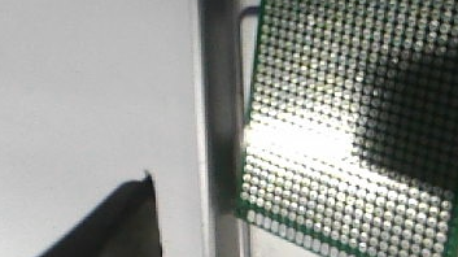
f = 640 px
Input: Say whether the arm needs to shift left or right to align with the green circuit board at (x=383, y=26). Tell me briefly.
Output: Confirmed: right.
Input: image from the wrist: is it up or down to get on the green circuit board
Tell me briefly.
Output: Direction: up.
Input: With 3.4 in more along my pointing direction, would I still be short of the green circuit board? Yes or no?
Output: No.
